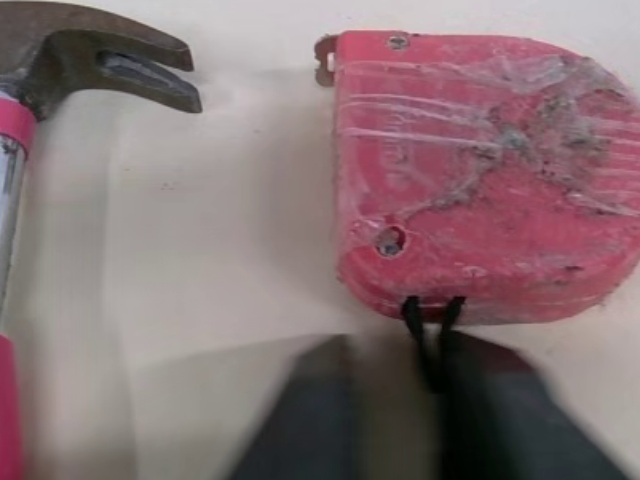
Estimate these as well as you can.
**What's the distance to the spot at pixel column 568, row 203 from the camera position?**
approximately 0.098 metres

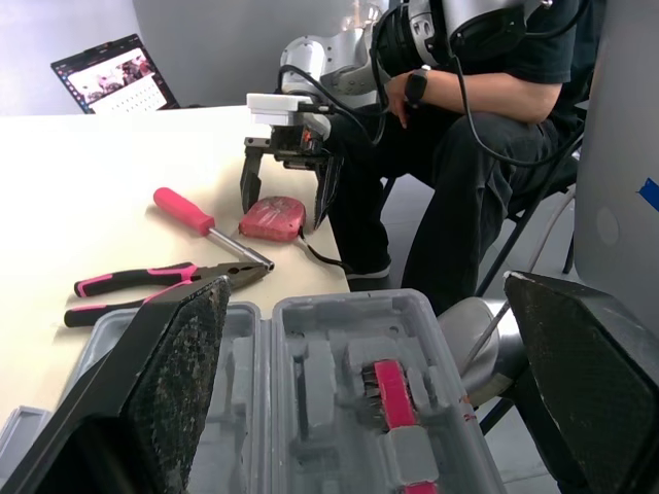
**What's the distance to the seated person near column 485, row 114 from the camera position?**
approximately 0.779 metres

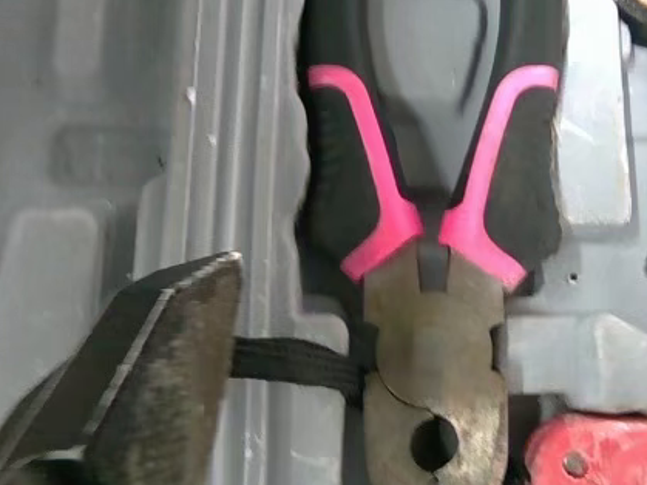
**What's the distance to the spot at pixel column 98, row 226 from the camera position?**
approximately 0.118 metres

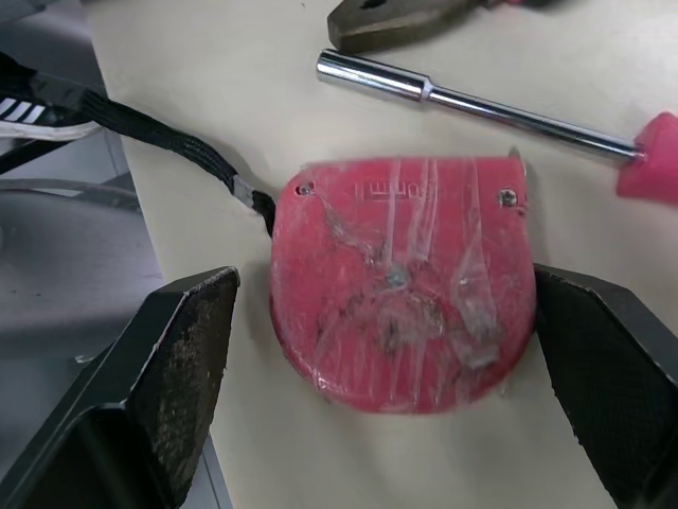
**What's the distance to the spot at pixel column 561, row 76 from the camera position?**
approximately 0.114 metres

